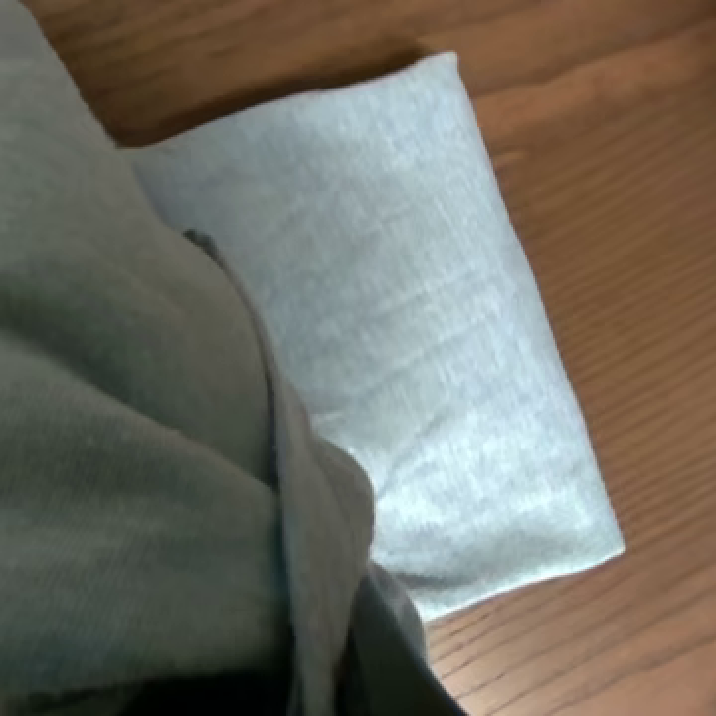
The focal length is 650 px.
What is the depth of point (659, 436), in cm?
22.0
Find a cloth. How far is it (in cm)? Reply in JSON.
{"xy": [337, 187], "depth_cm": 20.4}
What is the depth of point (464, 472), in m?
0.206
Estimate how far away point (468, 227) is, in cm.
21.0
